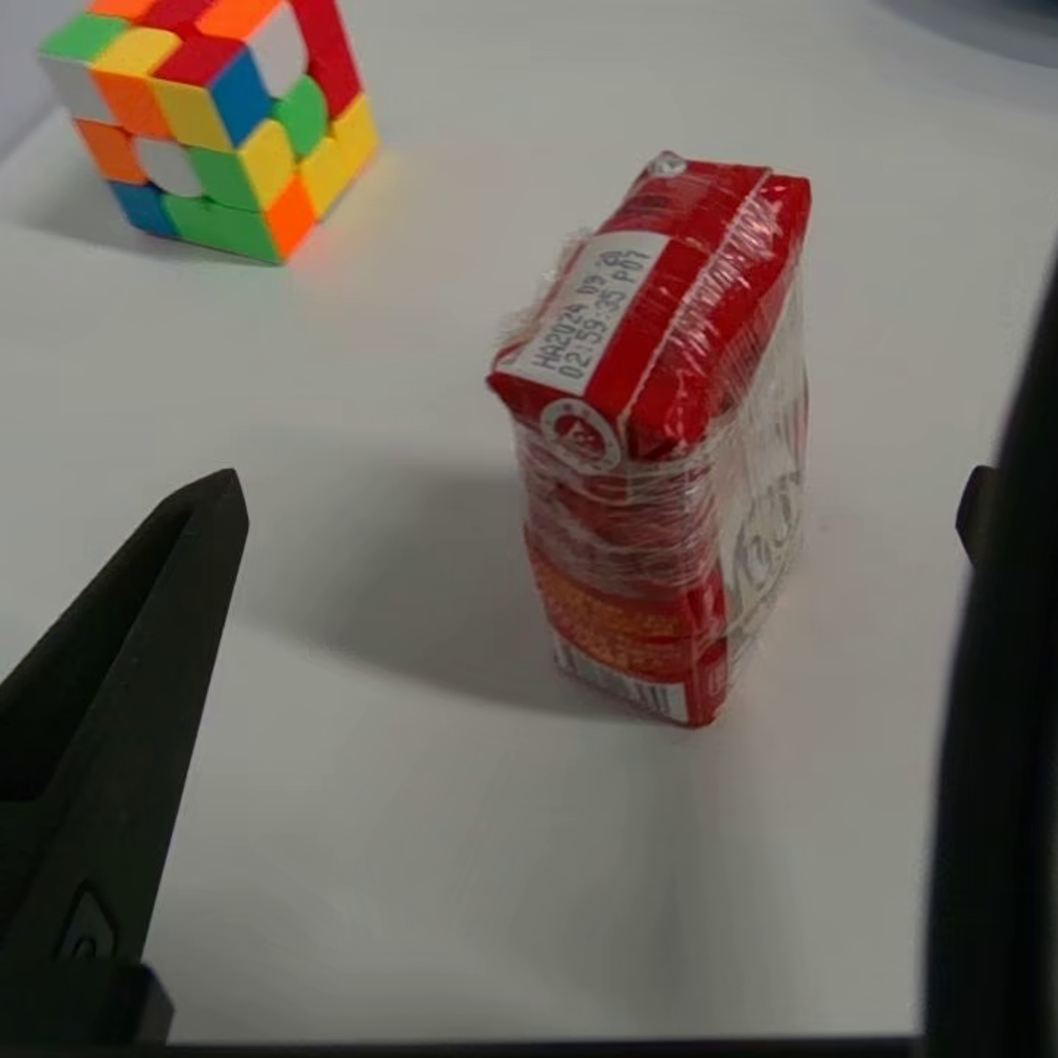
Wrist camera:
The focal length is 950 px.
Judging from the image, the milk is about 9.3 cm long.
